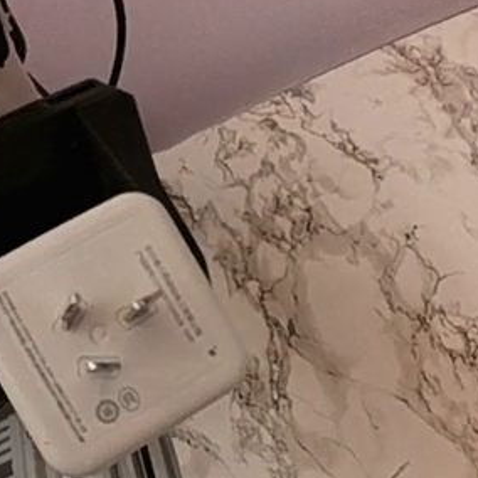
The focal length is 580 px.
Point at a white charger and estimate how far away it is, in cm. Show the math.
Pixel: (108, 339)
Edge pixels: (48, 232), (161, 433)
Apparent size = √((161 - 48)² + (433 - 232)²) = 231 px
Real size ≈ 5.5 cm
Depth = focal length × real size / apparent size = 580 × 5.5 / 231 = 13.8 cm
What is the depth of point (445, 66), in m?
0.495
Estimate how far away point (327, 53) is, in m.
0.630
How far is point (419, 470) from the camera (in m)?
0.311
